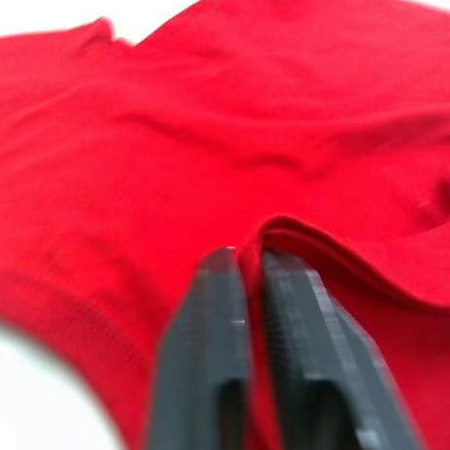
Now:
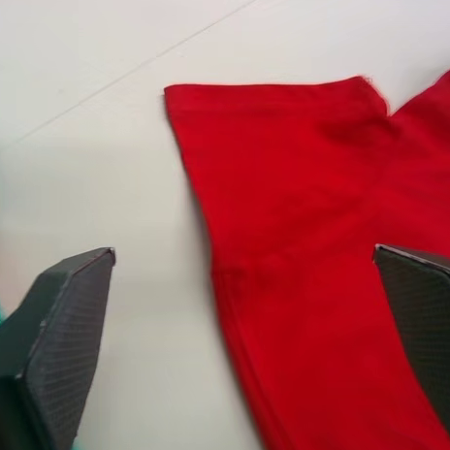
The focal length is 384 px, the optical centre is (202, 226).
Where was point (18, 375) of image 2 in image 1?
on the gripper
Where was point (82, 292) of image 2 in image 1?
on the gripper
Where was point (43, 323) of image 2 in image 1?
on the gripper
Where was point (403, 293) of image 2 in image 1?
on the gripper
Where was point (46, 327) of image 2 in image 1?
on the gripper
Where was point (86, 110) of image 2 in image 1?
out of view
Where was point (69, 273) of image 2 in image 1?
on the gripper
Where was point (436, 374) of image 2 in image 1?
on the gripper
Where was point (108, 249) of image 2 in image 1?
on the gripper
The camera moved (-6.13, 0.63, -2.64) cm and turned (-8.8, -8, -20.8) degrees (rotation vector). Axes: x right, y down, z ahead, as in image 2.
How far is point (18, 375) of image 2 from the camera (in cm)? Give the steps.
Match in image 1: it moves with the camera, so can't triangulate
Depth: about 5.3 cm
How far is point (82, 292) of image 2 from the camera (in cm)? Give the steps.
Match in image 1: it moves with the camera, so can't triangulate
Depth: about 7.6 cm
